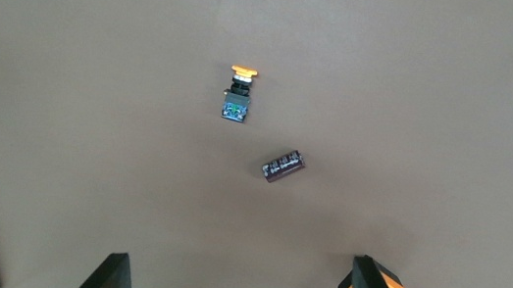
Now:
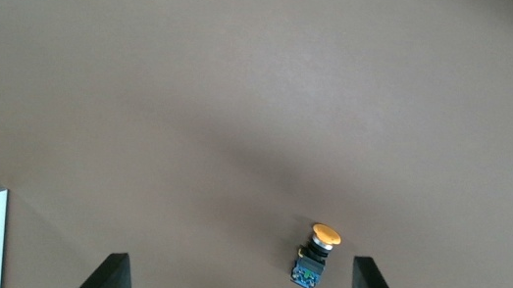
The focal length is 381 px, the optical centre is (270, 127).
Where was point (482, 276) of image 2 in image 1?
[386, 83]
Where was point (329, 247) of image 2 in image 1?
[248, 80]
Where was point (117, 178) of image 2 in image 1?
[55, 65]
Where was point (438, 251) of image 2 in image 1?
[345, 68]
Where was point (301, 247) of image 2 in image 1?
[227, 90]
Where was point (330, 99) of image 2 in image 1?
out of view
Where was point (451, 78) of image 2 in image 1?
out of view
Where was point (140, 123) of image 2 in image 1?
[64, 10]
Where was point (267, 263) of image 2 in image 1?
[202, 111]
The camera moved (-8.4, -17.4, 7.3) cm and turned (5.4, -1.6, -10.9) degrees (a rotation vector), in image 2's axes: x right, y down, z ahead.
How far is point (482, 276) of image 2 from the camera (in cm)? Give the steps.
Same point in image 1: (386, 83)
Lens distortion: small
With the camera's turn undone = (386, 83) rotated by (-5.4, 1.6, 10.9) degrees = (400, 142)
Disparity in y = 142 - 276 = -134 px
Pixels from centre = 142 - 127 = 15 px
Depth = (focal length * move down - pixels from centre * move ahead) / disparity = (381 * (-17.4) - 15 * 7.3) / (-134) = (-6629.4 - 109.5) / (-134) = -6738.9 / (-134) = 50.3 cm
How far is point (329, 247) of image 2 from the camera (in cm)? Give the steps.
Same point in image 1: (248, 80)
Lens distortion: small
With the camera's turn undone = (248, 80) rotated by (-5.4, 1.6, 10.9) degrees = (265, 114)
Disparity in y = 114 - 247 = -133 px
Pixels from centre = 114 - 127 = -13 px
Depth = (focal length * move down - pixels from centre * move ahead) / disparity = (381 * (-17.4) - (-13) * 7.3) / (-133) = (-6629.4 - (-94.9)) / (-133) = -6534.5 / (-133) = 49.1 cm
